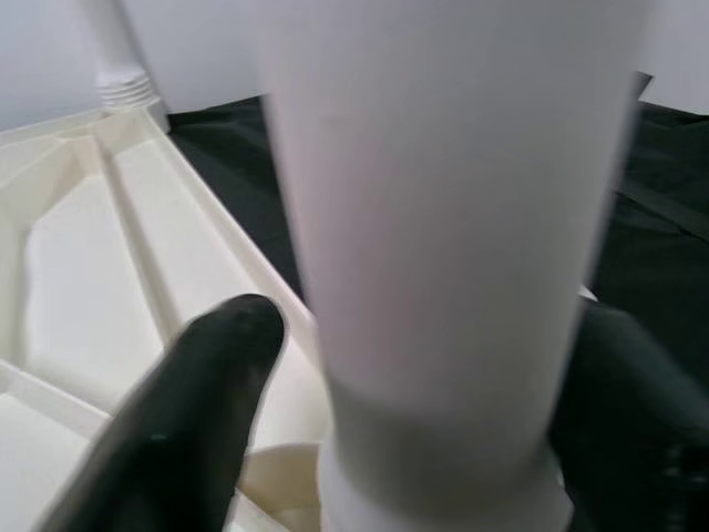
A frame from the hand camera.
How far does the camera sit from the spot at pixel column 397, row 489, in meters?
0.066 m
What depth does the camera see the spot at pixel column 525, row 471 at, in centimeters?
6.6 cm
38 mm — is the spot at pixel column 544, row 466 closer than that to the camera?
No
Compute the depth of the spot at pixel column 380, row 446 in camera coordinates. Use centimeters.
6.3 cm
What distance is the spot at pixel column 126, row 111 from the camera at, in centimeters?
39.3 cm
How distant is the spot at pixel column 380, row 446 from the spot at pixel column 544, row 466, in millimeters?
26 mm
